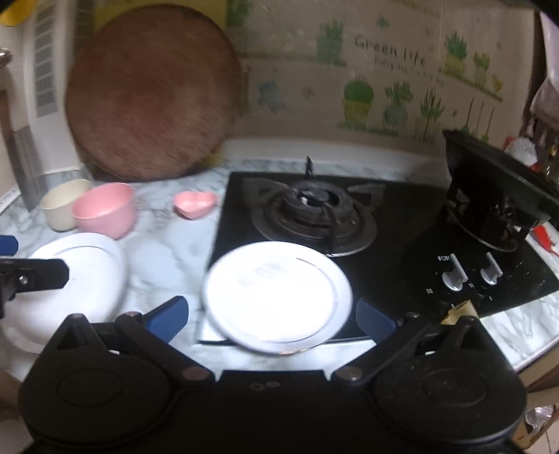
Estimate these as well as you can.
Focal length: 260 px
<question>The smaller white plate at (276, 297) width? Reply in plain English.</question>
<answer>The breadth of the smaller white plate at (276, 297) is about 15.7 cm.</answer>
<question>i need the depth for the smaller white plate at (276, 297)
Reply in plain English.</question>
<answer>Relative to the camera, the smaller white plate at (276, 297) sits at a depth of 27.7 cm.</answer>
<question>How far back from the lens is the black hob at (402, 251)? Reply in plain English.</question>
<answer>Measured from the camera, the black hob at (402, 251) is 35.9 cm away.</answer>
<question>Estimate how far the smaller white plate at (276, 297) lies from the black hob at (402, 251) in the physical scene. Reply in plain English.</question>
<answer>From the black hob at (402, 251) to the smaller white plate at (276, 297) it is 21.2 cm.</answer>
